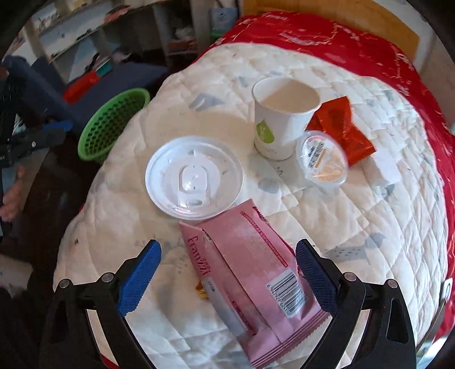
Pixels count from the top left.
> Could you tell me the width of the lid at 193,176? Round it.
10 cm
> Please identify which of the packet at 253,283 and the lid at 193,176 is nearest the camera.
the packet
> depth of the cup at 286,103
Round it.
16 cm
